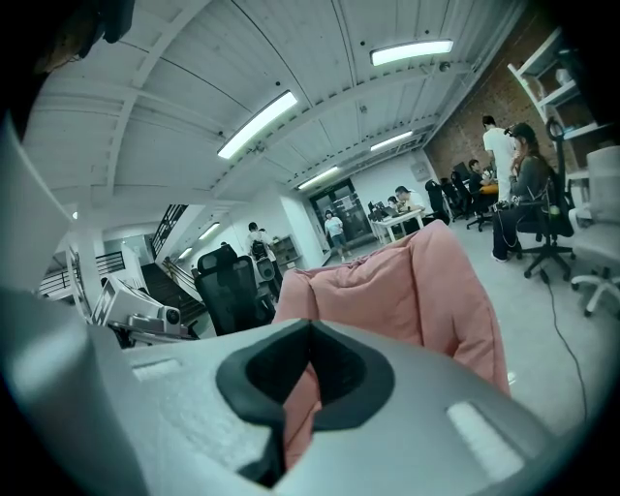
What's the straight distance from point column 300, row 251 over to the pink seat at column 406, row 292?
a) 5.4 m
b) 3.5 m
b
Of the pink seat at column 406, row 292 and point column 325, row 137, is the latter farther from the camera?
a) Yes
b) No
a
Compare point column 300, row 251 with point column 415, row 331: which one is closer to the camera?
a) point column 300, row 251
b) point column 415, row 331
b
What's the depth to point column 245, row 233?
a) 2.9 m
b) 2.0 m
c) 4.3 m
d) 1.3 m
c
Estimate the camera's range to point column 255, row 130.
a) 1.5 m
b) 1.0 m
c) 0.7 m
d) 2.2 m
a
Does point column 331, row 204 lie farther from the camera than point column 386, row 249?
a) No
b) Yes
b
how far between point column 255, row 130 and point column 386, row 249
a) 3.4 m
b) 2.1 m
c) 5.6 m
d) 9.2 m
b
